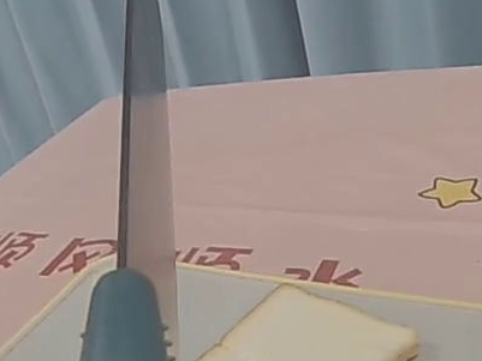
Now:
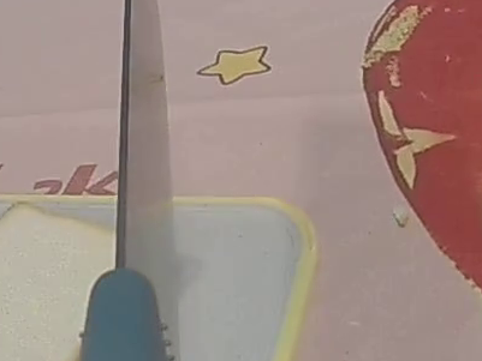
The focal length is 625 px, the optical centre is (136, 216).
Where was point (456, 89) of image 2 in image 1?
out of view
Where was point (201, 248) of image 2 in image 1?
[437, 338]
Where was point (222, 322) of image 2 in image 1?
out of view
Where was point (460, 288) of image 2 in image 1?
out of view
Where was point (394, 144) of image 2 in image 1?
out of view
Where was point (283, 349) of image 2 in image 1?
out of view
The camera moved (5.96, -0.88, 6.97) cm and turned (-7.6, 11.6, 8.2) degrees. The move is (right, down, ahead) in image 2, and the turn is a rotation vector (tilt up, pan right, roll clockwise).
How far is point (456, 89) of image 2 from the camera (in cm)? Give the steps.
In image 1: out of view, so can't triangulate
Estimated depth ≈ 24.2 cm
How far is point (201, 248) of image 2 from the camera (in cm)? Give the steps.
In image 1: (437, 338)
Lens distortion: too large to triangulate
Estimated depth ≈ 21.3 cm
